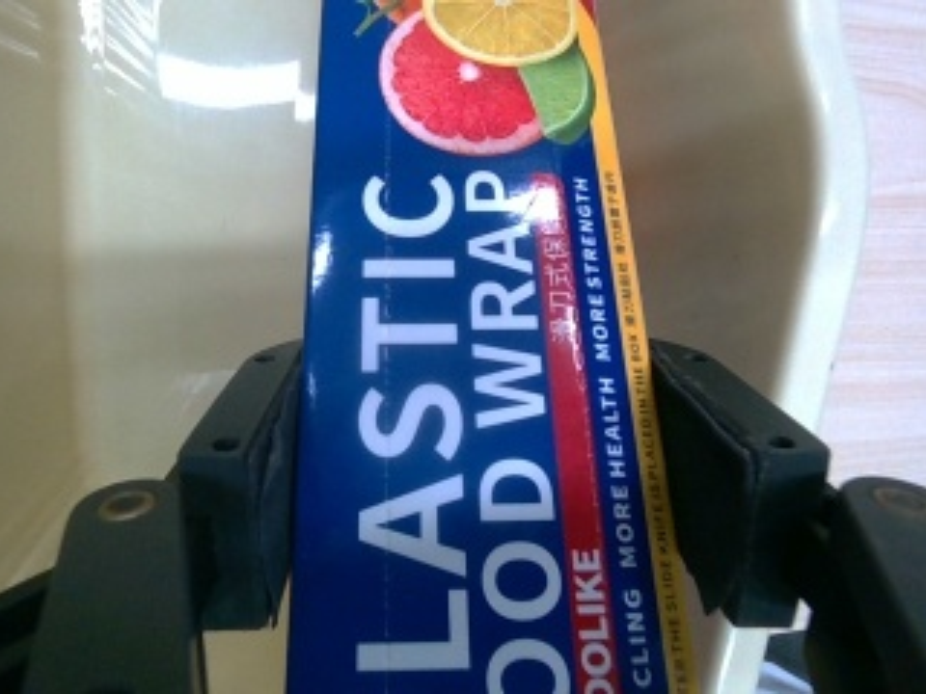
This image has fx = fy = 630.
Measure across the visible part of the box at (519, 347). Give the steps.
Actual span ≈ 4.8 cm
Edges: (308, 347), (643, 347)
Apparent span = 643 − 308 = 335 px
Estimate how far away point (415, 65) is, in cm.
10.1
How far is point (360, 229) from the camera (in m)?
0.092
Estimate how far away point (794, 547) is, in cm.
7.3
